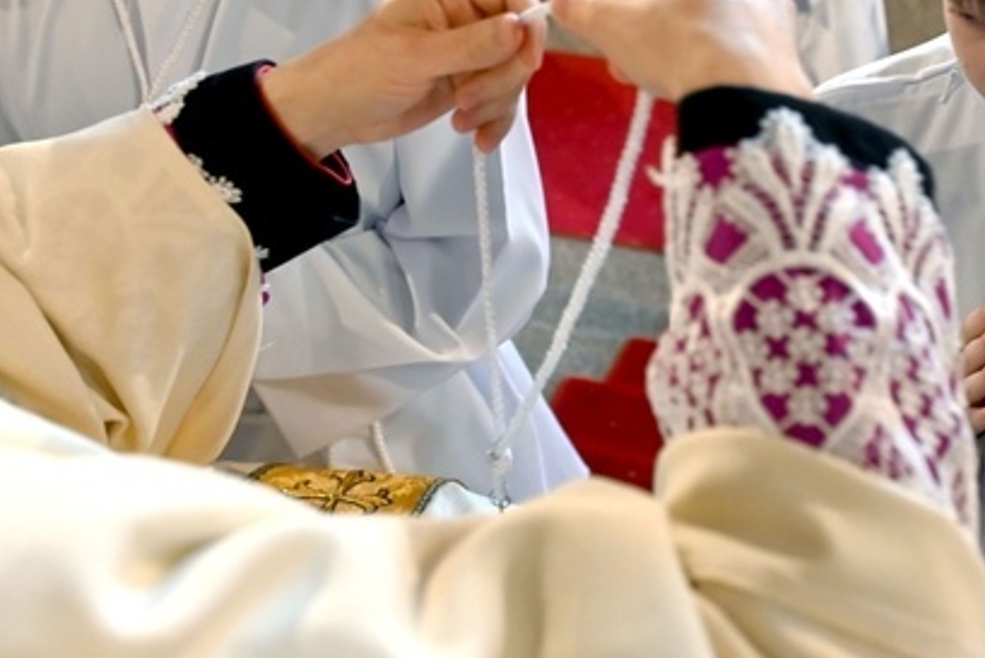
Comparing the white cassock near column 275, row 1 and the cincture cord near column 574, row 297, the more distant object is the white cassock.
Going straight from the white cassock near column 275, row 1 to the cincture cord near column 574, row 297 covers 0.60 m.
